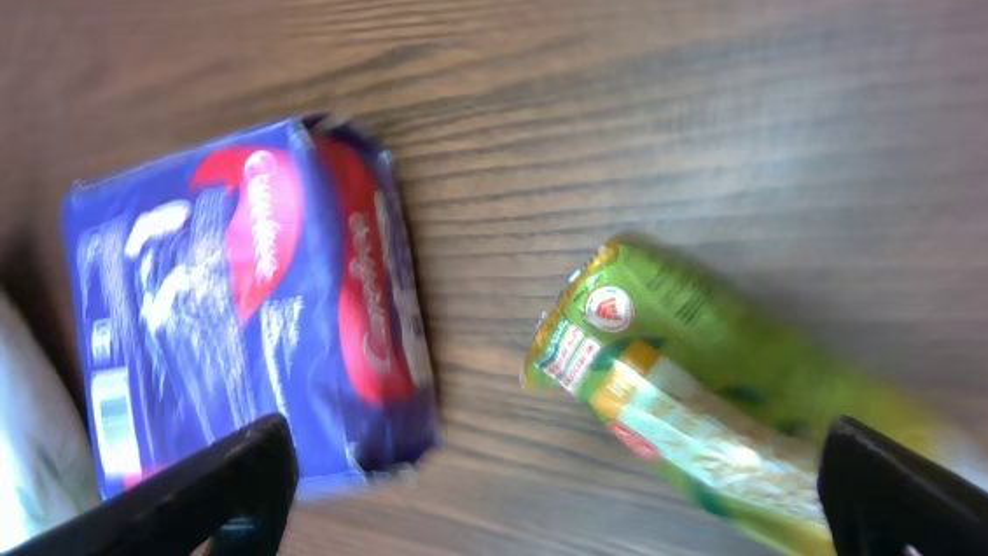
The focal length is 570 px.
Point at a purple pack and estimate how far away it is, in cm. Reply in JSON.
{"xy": [247, 308], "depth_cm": 18.2}
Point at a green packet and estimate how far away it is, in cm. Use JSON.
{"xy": [709, 383], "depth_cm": 16.0}
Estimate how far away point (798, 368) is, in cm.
18.0
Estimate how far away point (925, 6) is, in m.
0.183
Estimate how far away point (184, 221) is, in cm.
19.0
